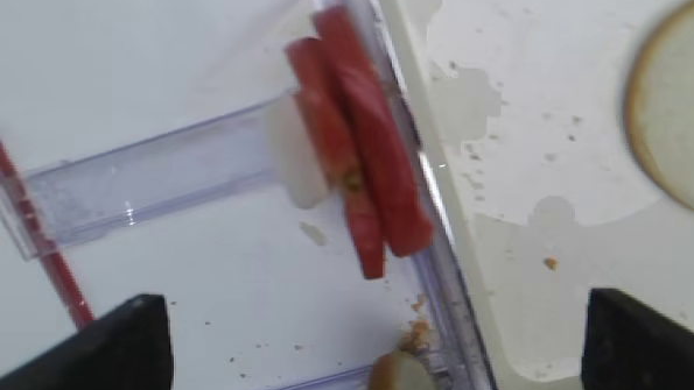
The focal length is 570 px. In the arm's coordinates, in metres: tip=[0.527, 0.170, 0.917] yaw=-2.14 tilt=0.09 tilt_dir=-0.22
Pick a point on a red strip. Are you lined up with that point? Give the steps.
Red strip: at (53, 261)
Where the gripper would land: (382, 215)
Gap right in the picture ≈ -0.156 m
Gap up in the picture ≈ -0.043 m
Picture right, in the arm's axes = (cos(yaw), sin(yaw)) = (cos(-2.14), sin(-2.14)) = (-0.539, -0.842)
Picture up, in the arm's axes = (-sin(yaw), cos(yaw)) = (0.842, -0.539)
Move = gap right × picture right + gap up × picture up = -0.156 × (-0.539, -0.842) + (-0.043) × (0.842, -0.539) = (0.048, 0.155) m
Target = tip + move = (0.527, 0.170) + (0.048, 0.155) = (0.575, 0.325) m
Distance to move = √(0.048² + 0.155²) = 0.162 m
Lined up (within 0.02 m)? 0.162 ≥ 0.02, so no
